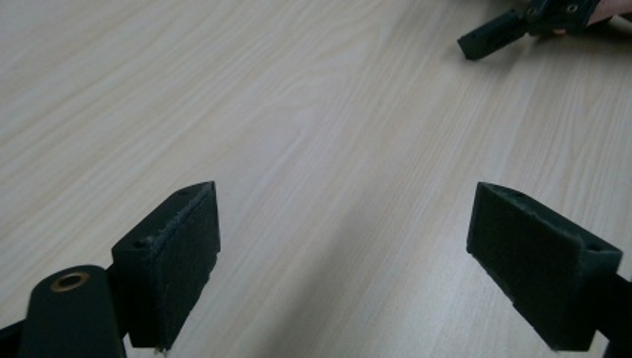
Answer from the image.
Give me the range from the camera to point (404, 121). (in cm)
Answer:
22.2 cm
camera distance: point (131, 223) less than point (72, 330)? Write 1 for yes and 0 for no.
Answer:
0
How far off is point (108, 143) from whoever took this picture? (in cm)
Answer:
19.7 cm
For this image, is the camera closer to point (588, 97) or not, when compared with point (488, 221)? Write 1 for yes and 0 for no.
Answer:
0
